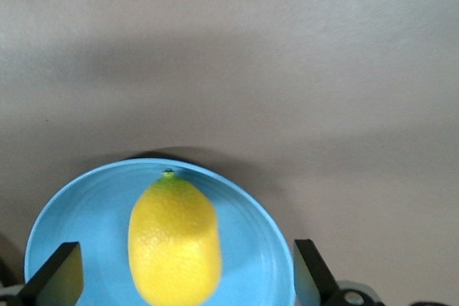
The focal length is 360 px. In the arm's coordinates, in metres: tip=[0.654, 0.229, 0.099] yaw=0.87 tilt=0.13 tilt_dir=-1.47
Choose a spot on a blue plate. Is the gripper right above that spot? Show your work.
Blue plate: at (252, 300)
Spot straight below the gripper: (207, 174)
Offset right in the image ≈ 0.034 m
Offset up in the image ≈ -0.106 m
Image right, in the arm's axes = (cos(yaw), sin(yaw)) = (cos(0.87), sin(0.87)) = (0.645, 0.764)
Image up, in the arm's axes = (-sin(yaw), cos(yaw)) = (-0.764, 0.645)
Move = offset right * image right + offset up * image up = 0.034 * (0.645, 0.764) + (-0.106) * (-0.764, 0.645) = (0.103, -0.042) m
New position = tip + move = (0.654, 0.229) + (0.103, -0.042) = (0.757, 0.187) m
Distance to move = sqrt(0.103^2 + (-0.042)^2) = 0.111 m
Lined up (within 0.02 m)? 0.111 >= 0.02, so no
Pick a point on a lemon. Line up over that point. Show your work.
Lemon: at (174, 247)
Spot straight below the gripper: (207, 174)
Offset right in the image ≈ -0.015 m
Offset up in the image ≈ -0.030 m
Image right, in the arm's axes = (cos(yaw), sin(yaw)) = (cos(0.87), sin(0.87)) = (0.645, 0.764)
Image up, in the arm's axes = (-sin(yaw), cos(yaw)) = (-0.764, 0.645)
Move = offset right * image right + offset up * image up = -0.015 * (0.645, 0.764) + (-0.030) * (-0.764, 0.645) = (0.013, -0.031) m
New position = tip + move = (0.654, 0.229) + (0.013, -0.031) = (0.667, 0.198) m
Distance to move = sqrt(0.013^2 + (-0.031)^2) = 0.034 m
Lined up before the move (within 0.02 m)? 0.034 >= 0.02, so no
